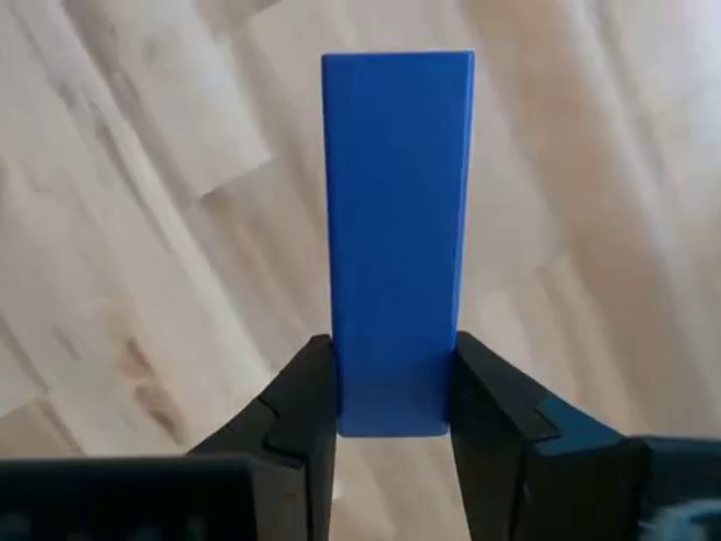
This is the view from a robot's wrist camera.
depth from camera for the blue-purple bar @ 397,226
3.3 inches
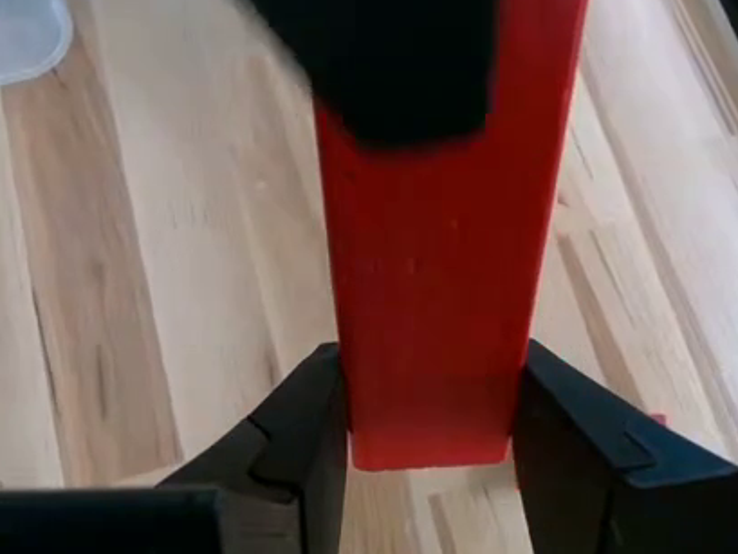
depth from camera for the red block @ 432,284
3.1 inches
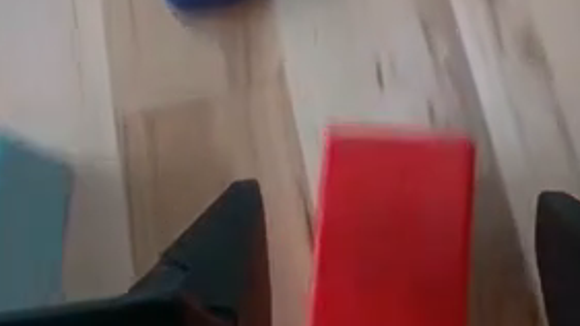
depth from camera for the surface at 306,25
6.5 inches
